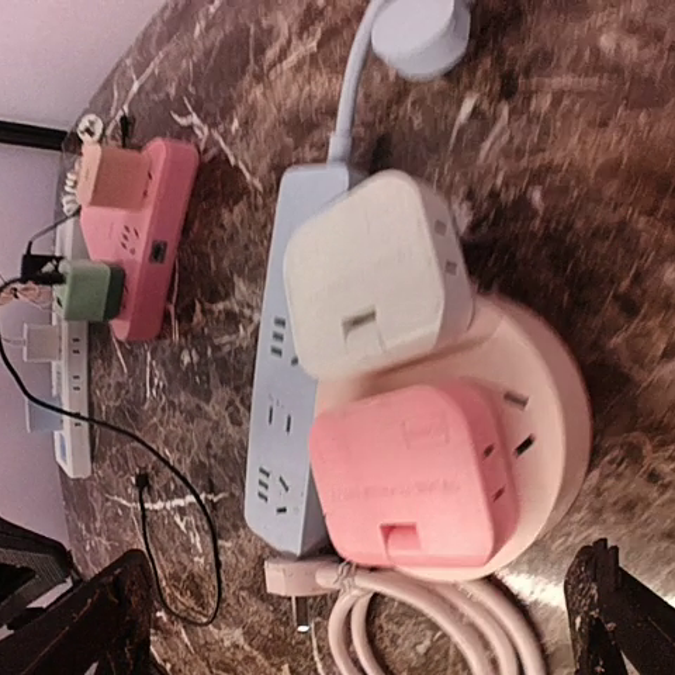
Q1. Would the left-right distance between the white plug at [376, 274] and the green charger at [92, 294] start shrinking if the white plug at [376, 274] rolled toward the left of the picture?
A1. yes

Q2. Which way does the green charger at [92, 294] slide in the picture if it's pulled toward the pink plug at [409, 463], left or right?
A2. right

